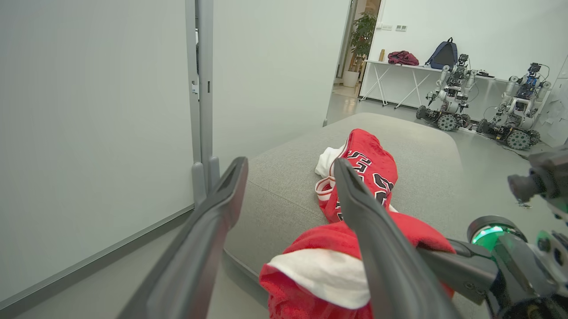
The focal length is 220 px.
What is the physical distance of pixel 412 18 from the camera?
11.238ft

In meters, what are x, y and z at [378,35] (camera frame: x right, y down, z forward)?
(1.652, -2.061, 3.793)

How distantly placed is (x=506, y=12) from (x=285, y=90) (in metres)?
3.752

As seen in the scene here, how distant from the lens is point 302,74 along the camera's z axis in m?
1.097

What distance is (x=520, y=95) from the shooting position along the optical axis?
249.0 centimetres

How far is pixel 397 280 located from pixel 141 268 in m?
0.752

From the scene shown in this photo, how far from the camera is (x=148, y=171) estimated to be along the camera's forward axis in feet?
1.953

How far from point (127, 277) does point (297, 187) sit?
1.754ft

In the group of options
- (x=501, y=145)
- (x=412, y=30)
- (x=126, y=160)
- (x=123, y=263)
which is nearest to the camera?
(x=126, y=160)

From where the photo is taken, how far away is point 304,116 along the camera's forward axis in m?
1.267

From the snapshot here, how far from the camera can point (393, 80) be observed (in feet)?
12.651

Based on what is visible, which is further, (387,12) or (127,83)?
(387,12)

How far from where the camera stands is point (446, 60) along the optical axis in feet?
10.701

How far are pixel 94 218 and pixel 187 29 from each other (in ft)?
1.752

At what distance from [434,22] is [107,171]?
4.380 m

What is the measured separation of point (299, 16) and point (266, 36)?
0.780 ft

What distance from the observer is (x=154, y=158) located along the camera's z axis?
597 mm

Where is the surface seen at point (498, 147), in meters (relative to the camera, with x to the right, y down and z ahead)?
(2.486, -0.055, 2.437)

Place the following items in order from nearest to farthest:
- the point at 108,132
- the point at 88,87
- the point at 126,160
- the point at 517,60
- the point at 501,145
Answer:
the point at 88,87 → the point at 108,132 → the point at 126,160 → the point at 501,145 → the point at 517,60

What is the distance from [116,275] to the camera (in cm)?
56.6

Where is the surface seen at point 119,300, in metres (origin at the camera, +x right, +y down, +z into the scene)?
(-0.410, 0.367, 0.509)

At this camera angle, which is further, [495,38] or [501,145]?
[495,38]

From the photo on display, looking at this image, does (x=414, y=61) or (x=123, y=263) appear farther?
(x=414, y=61)
